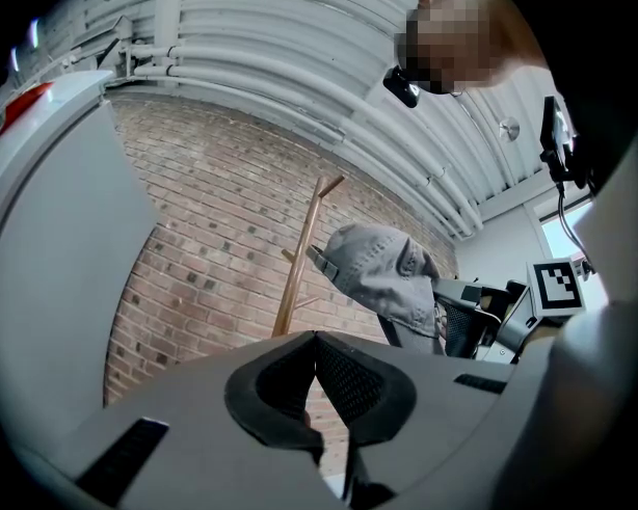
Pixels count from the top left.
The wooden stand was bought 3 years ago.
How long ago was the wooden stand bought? 3 years ago
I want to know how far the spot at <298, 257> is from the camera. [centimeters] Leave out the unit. 36.9
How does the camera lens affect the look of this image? Wide-angle, with curved distortion and dark corners
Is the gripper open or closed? The gripper's black fingers look nearly closed, with their upper ends meeting.
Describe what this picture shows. A wide-angle view past a gripper's black fingers shows a grey cap near a wooden stand, with a brick surface, white pipes and part of a person around it.
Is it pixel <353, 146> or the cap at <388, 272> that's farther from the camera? pixel <353, 146>
